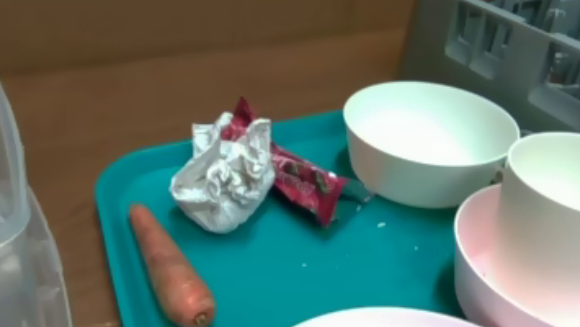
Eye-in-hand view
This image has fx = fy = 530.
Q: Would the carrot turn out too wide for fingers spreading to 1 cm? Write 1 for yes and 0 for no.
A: 1
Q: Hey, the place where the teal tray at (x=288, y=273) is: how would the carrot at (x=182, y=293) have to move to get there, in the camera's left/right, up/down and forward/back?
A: Right by 6.3 cm, up by 0.5 cm and forward by 4.1 cm.
